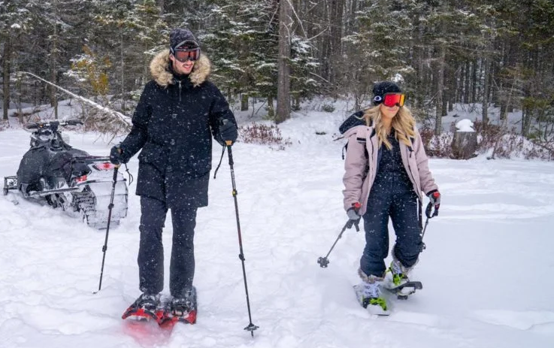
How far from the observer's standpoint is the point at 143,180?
3130mm

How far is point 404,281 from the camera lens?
146 inches

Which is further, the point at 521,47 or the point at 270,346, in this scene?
the point at 521,47

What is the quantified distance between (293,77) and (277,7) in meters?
3.15

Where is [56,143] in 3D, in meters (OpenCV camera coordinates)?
(-3.67, -0.51, 6.37)

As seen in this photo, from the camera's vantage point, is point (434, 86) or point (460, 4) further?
point (434, 86)

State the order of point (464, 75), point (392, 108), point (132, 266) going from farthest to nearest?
point (464, 75) → point (132, 266) → point (392, 108)

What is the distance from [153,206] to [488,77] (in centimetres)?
2674

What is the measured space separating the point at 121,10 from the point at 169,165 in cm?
1901

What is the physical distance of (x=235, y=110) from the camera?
2458 centimetres

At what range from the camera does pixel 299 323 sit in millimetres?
3260

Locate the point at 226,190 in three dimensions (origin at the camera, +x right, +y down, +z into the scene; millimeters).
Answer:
(-1030, 331, 8064)

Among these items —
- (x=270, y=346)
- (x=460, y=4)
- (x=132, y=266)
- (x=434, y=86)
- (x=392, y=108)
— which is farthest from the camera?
(x=434, y=86)

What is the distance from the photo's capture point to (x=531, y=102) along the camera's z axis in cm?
1647

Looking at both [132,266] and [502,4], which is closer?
[132,266]

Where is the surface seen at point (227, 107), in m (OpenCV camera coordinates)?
(-0.41, -0.54, 3.29)

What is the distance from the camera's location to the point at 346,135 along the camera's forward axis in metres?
3.59

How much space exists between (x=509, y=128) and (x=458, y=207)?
17920 mm

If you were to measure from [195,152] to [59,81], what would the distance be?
28844 mm

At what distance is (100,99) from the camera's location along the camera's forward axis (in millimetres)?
15312

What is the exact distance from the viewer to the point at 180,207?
10.5 ft

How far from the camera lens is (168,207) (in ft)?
10.6

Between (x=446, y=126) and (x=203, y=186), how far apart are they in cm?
2284
